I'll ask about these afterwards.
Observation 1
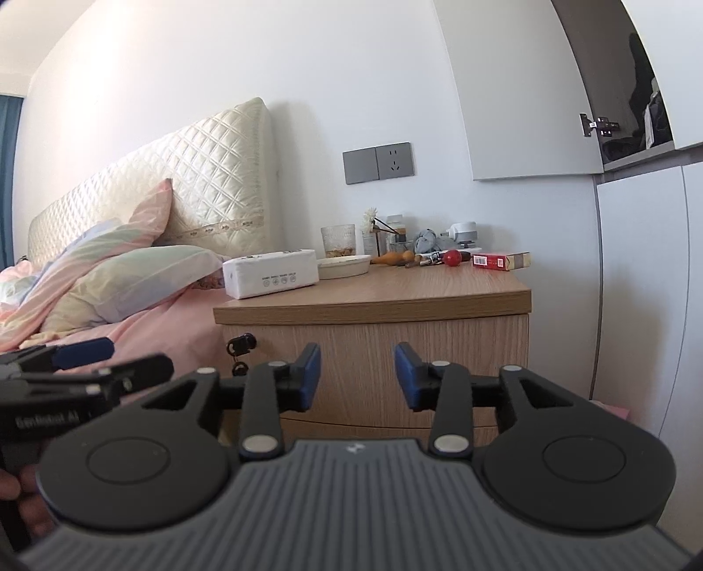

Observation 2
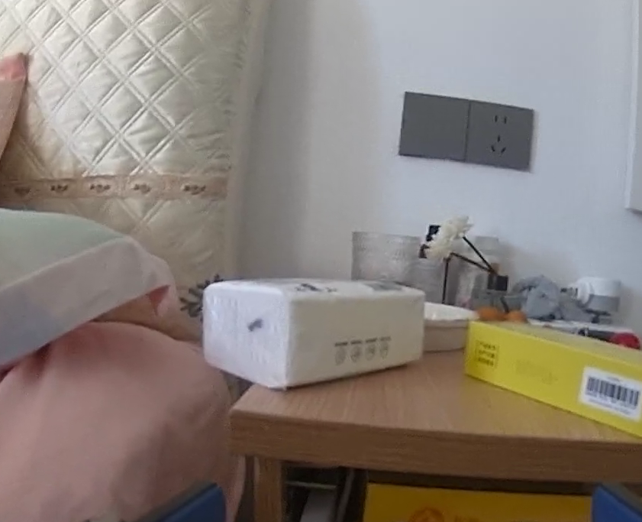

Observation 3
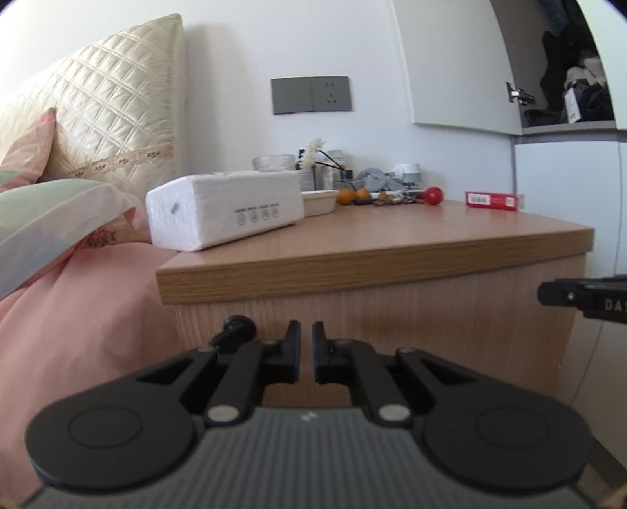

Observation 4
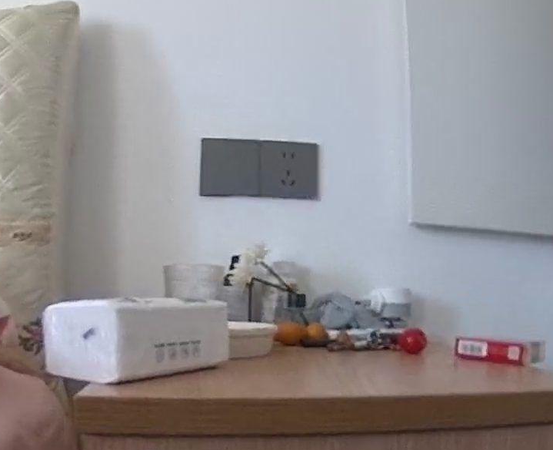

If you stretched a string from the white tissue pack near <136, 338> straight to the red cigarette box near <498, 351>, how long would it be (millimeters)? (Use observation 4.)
360 millimeters.
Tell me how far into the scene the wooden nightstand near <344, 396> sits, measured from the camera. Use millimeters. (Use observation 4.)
362 millimeters.
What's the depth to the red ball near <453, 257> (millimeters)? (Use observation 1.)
554 millimeters.
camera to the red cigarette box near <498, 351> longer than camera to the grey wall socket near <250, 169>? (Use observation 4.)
No.
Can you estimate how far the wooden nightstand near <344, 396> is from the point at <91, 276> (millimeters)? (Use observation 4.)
532 millimeters.
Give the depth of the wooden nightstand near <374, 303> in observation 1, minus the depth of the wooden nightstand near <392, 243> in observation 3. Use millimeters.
168 millimeters.
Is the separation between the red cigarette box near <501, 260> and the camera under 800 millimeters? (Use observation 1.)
Yes.
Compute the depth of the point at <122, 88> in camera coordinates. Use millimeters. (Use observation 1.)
989 millimeters.
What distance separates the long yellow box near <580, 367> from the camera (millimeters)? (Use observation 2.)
310 millimeters.
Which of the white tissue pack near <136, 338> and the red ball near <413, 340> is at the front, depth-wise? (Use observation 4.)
The white tissue pack.
